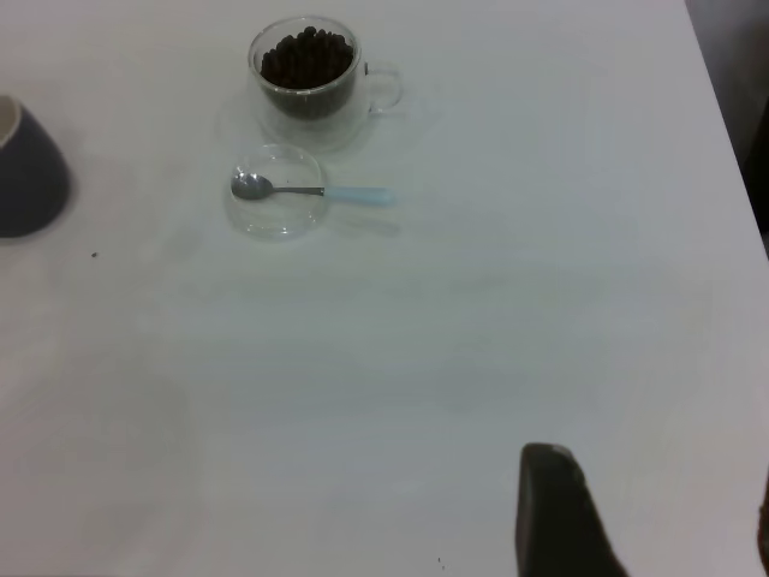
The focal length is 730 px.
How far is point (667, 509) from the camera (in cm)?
44.3
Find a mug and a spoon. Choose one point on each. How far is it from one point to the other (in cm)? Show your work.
Mug: at (316, 119), depth ≈ 58.3 cm
Spoon: at (249, 186), depth ≈ 57.9 cm
Difference in the image plane ≈ 7.6 cm
Depth difference = 58.3 - 57.9 = 0.4 cm
Straight-line distance = sqrt(difference in the image plane^2 + depth difference^2) = sqrt(7.6^2 + 0.4^2) = 7.6 cm
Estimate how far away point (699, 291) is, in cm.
51.6
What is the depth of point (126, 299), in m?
0.534
